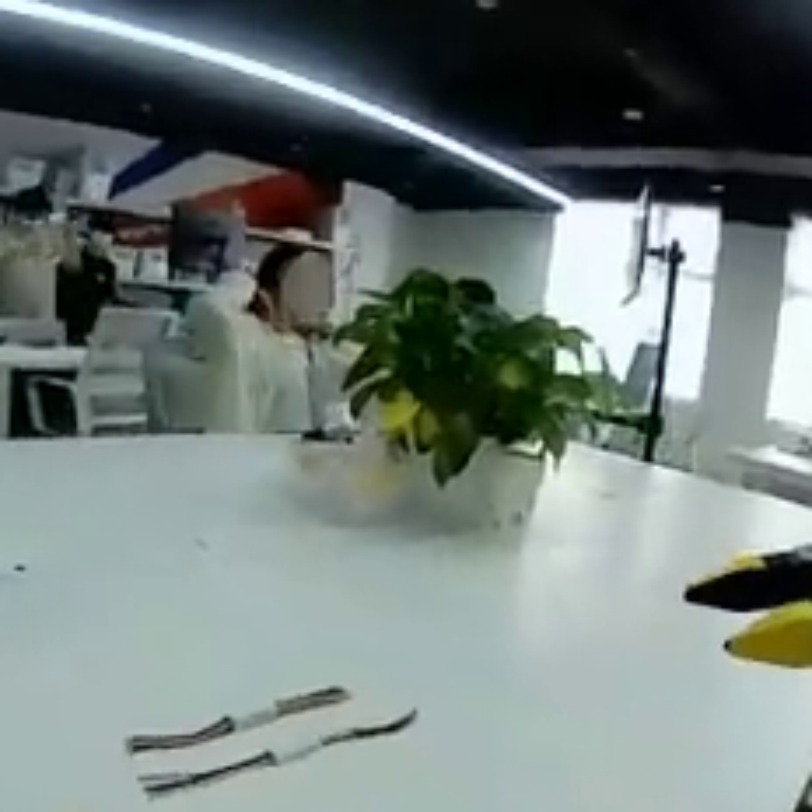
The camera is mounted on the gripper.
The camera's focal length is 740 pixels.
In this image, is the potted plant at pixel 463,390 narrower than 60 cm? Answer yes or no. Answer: Yes
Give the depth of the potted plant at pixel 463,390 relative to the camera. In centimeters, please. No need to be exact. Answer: 90 cm
